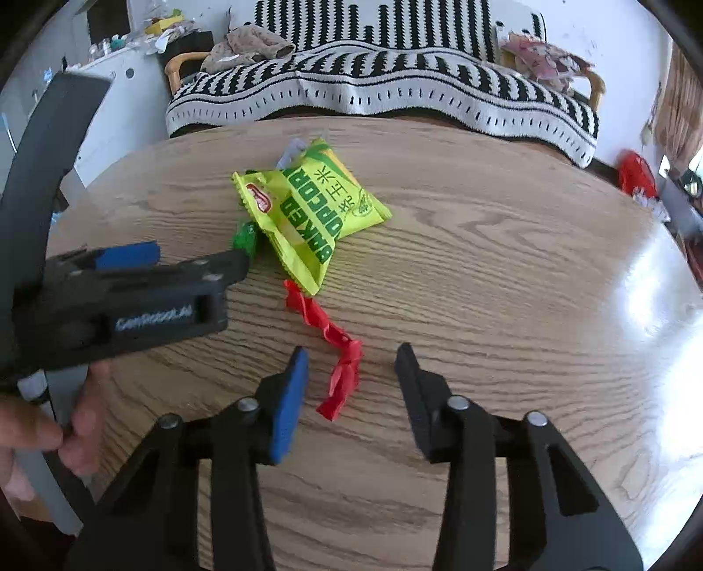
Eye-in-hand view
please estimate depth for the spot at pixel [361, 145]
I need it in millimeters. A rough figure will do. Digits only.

262

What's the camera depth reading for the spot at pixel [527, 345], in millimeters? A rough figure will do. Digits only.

128

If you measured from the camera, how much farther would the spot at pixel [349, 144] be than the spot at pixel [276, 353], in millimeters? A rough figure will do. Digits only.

130

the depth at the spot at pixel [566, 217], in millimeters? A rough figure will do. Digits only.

194

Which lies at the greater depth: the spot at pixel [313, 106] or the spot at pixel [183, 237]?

spot at pixel [313, 106]

